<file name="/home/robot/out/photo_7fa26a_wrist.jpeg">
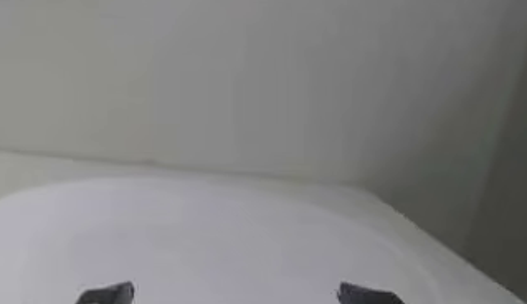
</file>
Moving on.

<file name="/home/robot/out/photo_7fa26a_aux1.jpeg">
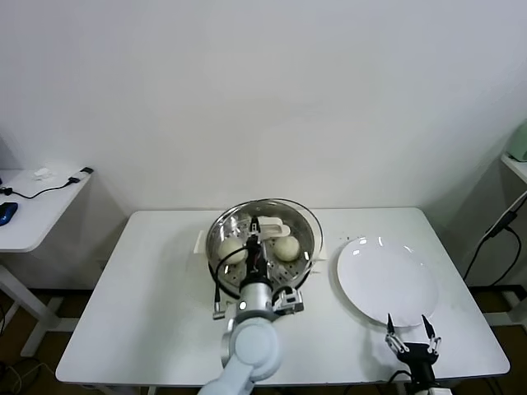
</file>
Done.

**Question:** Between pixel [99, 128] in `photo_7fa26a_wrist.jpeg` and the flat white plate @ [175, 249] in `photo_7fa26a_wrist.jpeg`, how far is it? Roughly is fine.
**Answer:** 28 centimeters

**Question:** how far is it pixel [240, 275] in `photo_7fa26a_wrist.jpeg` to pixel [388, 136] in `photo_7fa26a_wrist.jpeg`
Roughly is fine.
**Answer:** 40 centimeters

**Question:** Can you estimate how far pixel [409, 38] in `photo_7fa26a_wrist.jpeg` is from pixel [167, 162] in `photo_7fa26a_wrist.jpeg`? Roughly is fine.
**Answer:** 34 centimeters

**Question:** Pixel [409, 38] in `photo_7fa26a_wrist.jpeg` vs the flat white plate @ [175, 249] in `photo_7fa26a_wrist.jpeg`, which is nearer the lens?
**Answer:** the flat white plate @ [175, 249] in `photo_7fa26a_wrist.jpeg`

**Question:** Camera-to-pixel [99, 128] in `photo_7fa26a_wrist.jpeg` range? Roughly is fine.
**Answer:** 64 centimeters

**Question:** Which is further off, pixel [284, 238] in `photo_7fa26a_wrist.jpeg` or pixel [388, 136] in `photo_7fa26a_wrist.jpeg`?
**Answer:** pixel [388, 136] in `photo_7fa26a_wrist.jpeg`

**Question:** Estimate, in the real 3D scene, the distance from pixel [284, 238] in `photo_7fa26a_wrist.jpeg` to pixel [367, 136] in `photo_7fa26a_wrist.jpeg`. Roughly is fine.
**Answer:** 30 centimeters

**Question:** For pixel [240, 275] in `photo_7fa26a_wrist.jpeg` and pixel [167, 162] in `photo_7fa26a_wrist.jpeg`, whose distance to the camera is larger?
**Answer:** pixel [167, 162] in `photo_7fa26a_wrist.jpeg`

